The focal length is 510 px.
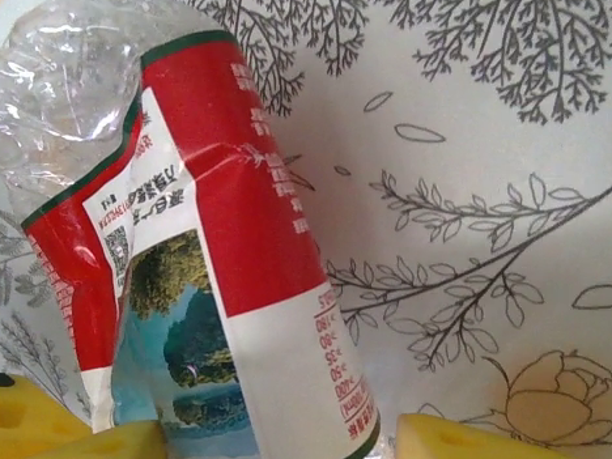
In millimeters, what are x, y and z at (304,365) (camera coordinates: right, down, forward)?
(0, 20, 76)

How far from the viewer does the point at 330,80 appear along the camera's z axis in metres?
0.098

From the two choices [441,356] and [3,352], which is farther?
[3,352]

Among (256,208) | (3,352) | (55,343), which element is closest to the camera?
(256,208)

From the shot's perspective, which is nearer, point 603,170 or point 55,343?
point 603,170

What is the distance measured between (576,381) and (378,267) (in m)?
0.038

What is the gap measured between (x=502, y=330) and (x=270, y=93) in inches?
2.49

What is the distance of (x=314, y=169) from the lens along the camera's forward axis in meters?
0.103

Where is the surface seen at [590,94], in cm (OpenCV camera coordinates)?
(4.2, -2.0, 7.8)

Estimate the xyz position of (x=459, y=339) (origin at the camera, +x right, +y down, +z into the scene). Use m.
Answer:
(0.028, 0.020, 0.094)

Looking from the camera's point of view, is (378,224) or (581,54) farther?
(378,224)

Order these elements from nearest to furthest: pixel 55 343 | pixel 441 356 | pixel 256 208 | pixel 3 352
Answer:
pixel 256 208 → pixel 441 356 → pixel 55 343 → pixel 3 352

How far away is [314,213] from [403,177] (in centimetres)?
2.0

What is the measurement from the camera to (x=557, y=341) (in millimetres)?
86

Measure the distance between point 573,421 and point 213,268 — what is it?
0.065 m

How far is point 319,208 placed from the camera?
104 millimetres

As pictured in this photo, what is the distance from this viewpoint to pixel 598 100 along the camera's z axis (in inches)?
3.04

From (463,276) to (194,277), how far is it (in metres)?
0.048

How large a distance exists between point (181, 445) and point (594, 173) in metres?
0.078

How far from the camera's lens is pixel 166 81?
0.251 feet

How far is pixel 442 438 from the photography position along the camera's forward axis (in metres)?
0.080

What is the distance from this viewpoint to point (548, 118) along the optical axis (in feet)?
0.265

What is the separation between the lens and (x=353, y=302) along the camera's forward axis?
0.104m
